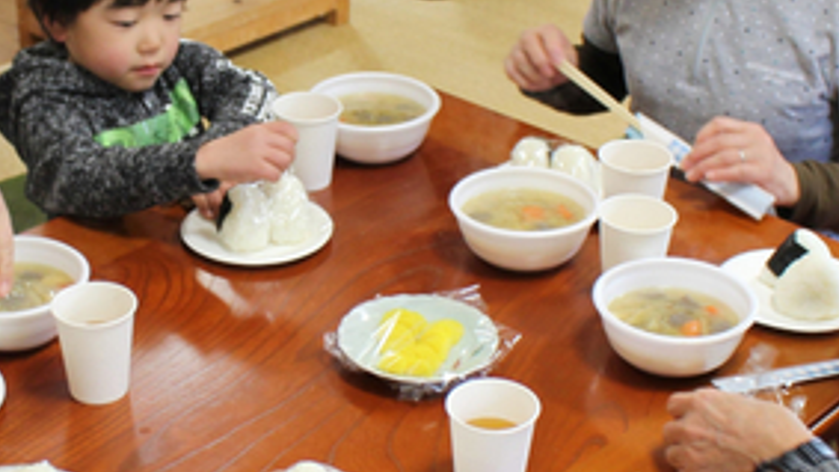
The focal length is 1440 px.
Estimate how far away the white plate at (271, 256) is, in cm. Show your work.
Endpoints: (183, 243), (333, 232)
Actual size ≈ 16.6 cm
Size in the image = sqrt((333 - 183)^2 + (243 - 232)^2) = 150 px
Distance from the camera = focal length * actual size / size in the image = 1440 * 16.6 / 150 = 159.4 cm
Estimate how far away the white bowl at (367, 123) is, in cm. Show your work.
Endpoints: (313, 92), (435, 92)
Actual size ≈ 15.0 cm
Size in the image = 435 - 313 = 122 px
Distance from the camera = focal length * actual size / size in the image = 1440 * 15.0 / 122 = 177.0 cm
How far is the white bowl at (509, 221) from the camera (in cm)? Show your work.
Endpoints: (448, 203), (598, 203)
Actual size ≈ 16.0 cm
Size in the image = 598 - 448 = 150 px
Distance from the camera = focal length * actual size / size in the image = 1440 * 16.0 / 150 = 153.6 cm
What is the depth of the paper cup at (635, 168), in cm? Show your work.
Endpoints: (600, 164), (673, 164)
Actual size ≈ 8.4 cm
Size in the image = 673 - 600 = 73 px
Distance from the camera = focal length * actual size / size in the image = 1440 * 8.4 / 73 = 165.7 cm
